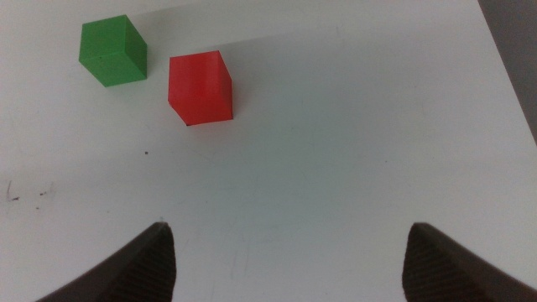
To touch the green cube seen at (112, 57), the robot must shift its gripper 16.8cm left, 2.9cm up and 30.0cm forward.
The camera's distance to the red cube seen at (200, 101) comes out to 35.2cm.
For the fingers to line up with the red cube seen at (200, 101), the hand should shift 7.0cm left.
